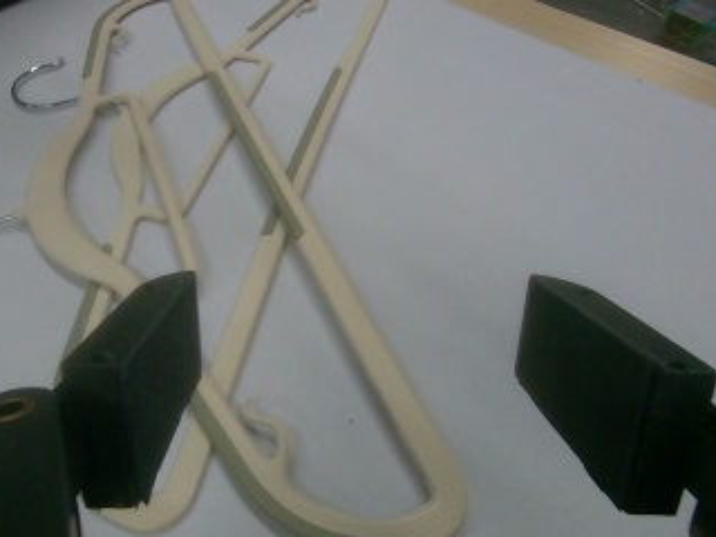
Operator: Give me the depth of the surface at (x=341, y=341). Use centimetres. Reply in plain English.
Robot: I'd estimate 21.5 cm.
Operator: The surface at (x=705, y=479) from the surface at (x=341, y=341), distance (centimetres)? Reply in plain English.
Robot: Estimated: 15.4 cm.
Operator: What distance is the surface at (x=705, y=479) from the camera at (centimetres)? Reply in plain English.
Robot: 7.1 cm or so.
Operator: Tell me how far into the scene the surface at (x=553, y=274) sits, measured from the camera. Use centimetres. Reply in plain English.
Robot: Close to 24.6 cm.
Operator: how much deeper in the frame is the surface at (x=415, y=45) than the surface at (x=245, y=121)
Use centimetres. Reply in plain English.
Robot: That's about 6.6 cm.
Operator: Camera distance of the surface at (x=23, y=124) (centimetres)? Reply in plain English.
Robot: 27.7 cm, roughly.
